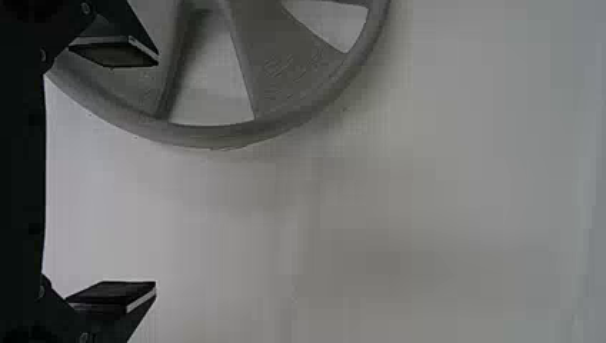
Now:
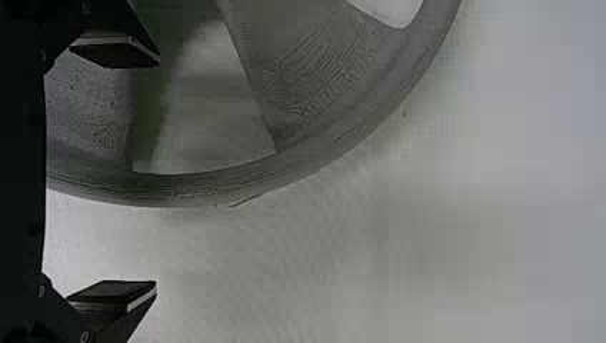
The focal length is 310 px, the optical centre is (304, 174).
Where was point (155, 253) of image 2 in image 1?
[166, 181]
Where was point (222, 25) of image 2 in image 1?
[229, 36]
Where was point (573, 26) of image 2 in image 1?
[464, 65]
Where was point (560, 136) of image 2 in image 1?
[448, 136]
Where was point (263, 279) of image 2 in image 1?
[237, 207]
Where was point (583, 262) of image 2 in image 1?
[455, 223]
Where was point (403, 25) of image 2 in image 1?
[345, 50]
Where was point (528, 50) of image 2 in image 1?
[432, 77]
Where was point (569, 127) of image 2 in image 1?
[455, 131]
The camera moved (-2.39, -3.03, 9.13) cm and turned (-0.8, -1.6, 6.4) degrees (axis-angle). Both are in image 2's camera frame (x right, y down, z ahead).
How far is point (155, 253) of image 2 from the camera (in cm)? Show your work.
Match in image 1: (166, 181)
Lens distortion: small
Corrected for the turn = (166, 181) rotated by (0.8, 1.6, -6.4) degrees = (178, 191)
Shift in y = 191 - 253 = -62 px
Pixels from centre = 191 - 174 = 17 px
Depth = (focal length · move down - pixels from centre · move ahead) / shift = (310 · (-3.03) - 17 · 9.13) / (-62) = (-939.3 - 155.21) / (-62) = -1094.51 / (-62) = 17.7 cm
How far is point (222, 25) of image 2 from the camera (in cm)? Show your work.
Match in image 1: (229, 36)
Lens distortion: small
Corrected for the turn = (229, 36) rotated by (0.8, 1.6, -6.4) degrees = (223, 41)
Shift in y = 41 - 25 = 16 px
Pixels from centre = 41 - 174 = -133 px
Depth = (focal length · move down - pixels from centre · move ahead) / shift = (310 · (-3.03) - (-133) · 9.13) / 16 = (-939.3 - (-1214.29)) / 16 = 274.99 / 16 = 17.2 cm
